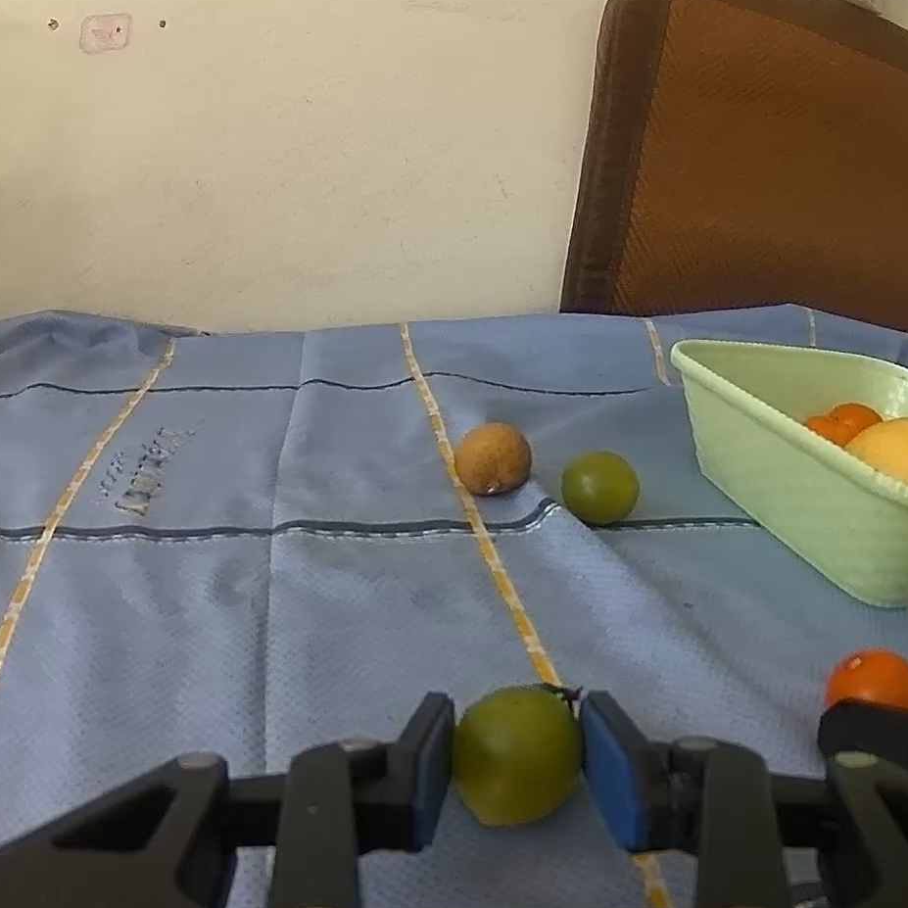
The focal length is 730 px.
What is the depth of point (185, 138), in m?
0.370
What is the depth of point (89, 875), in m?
0.061
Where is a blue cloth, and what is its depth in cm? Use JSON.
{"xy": [262, 572], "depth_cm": 21.8}
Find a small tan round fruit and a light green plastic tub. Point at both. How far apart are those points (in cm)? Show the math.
Small tan round fruit: pixel (491, 457), depth ≈ 27.0 cm
Light green plastic tub: pixel (888, 542), depth ≈ 22.4 cm
Difference across the image ≈ 13.8 cm
Depth difference = 27.0 − 22.4 = 4.6 cm
Distance = √(difference across the image² + depth difference²) = √(13.8² + 4.6²) = 14.5 cm
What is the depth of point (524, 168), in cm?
44.0
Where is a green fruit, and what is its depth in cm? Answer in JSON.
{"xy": [518, 740], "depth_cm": 13.4}
